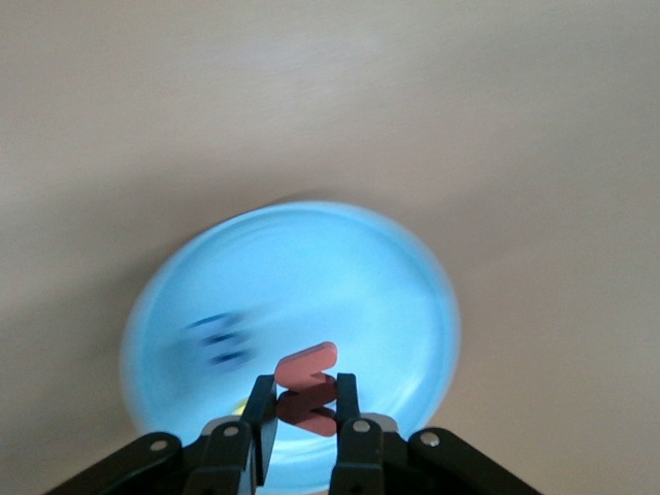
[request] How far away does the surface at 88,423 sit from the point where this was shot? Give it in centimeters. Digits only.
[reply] 25.2
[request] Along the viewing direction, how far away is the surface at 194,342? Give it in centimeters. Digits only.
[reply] 24.5
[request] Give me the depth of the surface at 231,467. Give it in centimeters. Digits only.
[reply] 9.4
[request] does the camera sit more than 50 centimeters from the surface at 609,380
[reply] No.
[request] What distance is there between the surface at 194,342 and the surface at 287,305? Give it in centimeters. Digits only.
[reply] 6.1
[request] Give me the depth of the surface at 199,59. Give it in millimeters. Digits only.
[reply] 210
